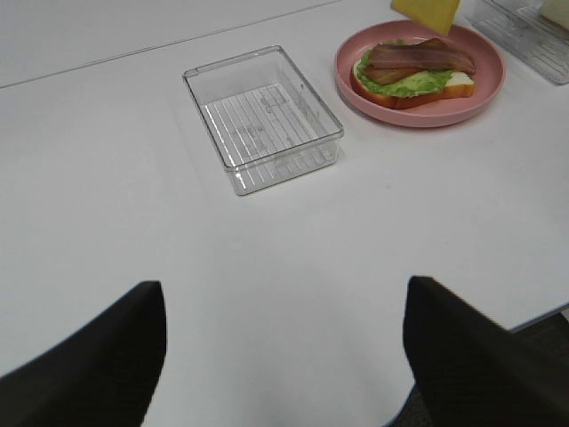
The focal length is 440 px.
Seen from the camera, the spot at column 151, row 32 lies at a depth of 70.6 centimetres.
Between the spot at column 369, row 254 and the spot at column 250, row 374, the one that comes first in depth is the spot at column 250, row 374.
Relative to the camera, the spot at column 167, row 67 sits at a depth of 64.1 centimetres.
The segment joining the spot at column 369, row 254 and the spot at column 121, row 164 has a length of 30.4 centimetres.
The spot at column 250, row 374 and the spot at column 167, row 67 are 46.0 centimetres apart.
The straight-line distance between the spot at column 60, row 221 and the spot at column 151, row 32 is 37.6 centimetres.
